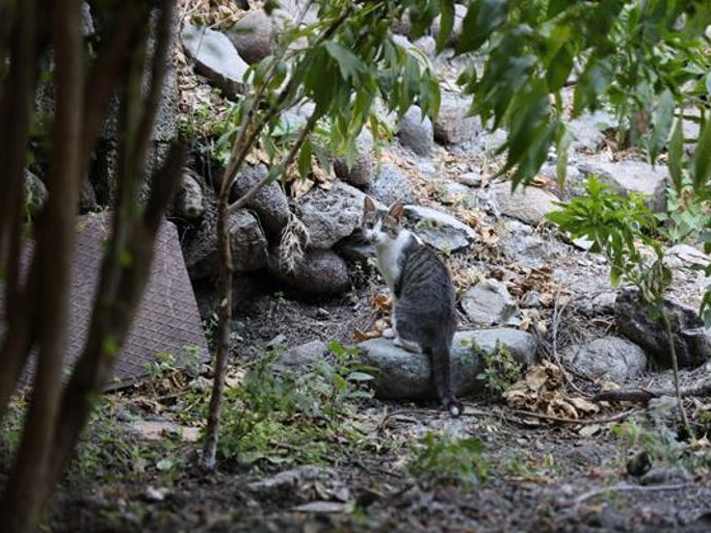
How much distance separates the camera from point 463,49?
5.51 metres

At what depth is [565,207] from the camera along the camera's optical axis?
348 inches

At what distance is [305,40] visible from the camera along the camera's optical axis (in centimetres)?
1318

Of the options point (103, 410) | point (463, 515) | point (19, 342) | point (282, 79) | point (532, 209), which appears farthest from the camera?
point (532, 209)

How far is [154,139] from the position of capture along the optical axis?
12.1 meters

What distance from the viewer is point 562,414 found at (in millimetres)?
10468

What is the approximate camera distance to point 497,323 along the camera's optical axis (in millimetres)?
12821

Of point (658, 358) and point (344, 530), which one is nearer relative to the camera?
point (344, 530)

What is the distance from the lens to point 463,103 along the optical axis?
17321 millimetres

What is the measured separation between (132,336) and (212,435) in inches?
151

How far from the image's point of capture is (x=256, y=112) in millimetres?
7140

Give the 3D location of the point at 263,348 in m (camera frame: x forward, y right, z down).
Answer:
(9.52, -0.44, 0.40)

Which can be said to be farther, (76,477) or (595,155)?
(595,155)

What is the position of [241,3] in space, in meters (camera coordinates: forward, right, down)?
(15.52, -0.90, -2.07)

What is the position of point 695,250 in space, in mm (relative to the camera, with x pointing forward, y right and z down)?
(15245, 2637, -121)

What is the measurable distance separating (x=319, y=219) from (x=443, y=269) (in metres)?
1.59

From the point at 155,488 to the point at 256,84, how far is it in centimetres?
152

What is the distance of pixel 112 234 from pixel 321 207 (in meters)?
9.56

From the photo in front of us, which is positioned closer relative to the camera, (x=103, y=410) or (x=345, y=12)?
(x=345, y=12)

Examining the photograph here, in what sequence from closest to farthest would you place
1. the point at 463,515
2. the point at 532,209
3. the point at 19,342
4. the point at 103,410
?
the point at 19,342
the point at 463,515
the point at 103,410
the point at 532,209

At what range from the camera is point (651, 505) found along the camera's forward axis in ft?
20.4

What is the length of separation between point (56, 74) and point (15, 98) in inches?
3.7

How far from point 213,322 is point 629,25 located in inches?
278
